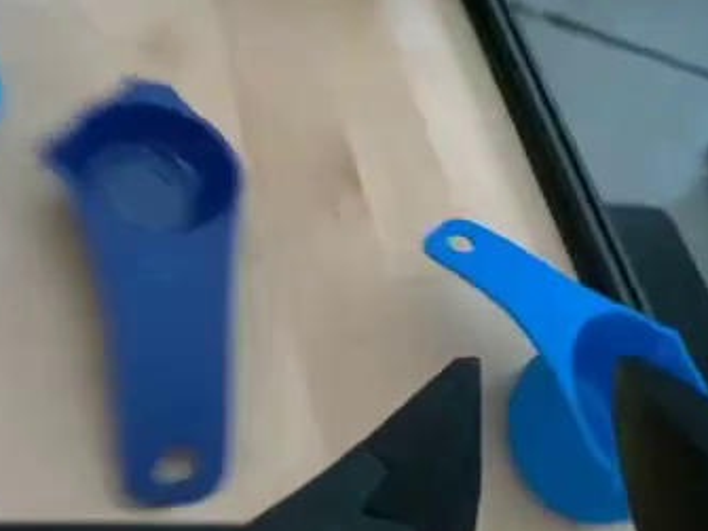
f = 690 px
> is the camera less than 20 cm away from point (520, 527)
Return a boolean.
false
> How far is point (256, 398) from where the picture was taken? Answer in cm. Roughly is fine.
It's 22 cm away.
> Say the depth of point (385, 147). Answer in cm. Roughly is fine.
It's about 30 cm away.
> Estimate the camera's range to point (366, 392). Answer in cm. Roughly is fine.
I'd say 24 cm.
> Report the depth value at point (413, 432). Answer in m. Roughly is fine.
Around 0.08 m.
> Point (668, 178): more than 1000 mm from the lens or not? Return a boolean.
true
